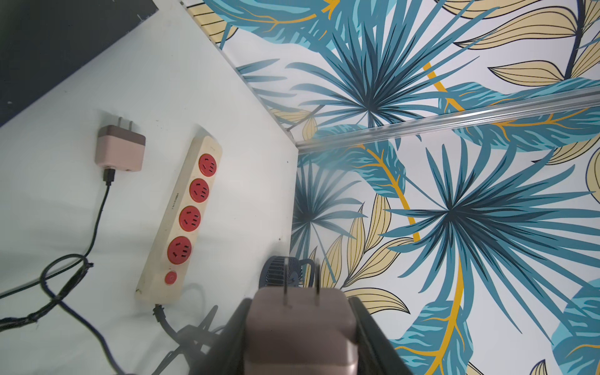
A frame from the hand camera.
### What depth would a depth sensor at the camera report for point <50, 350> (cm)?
Approximately 20.8 centimetres.

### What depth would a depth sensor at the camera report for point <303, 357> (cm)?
Estimated at 7.2 centimetres.

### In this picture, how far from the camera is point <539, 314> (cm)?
That's 43.7 centimetres.

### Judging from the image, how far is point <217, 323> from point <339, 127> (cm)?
About 61.7 centimetres.

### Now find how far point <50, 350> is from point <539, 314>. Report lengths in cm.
Estimated: 78.8 centimetres.

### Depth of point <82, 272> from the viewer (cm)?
23.2 centimetres from the camera.

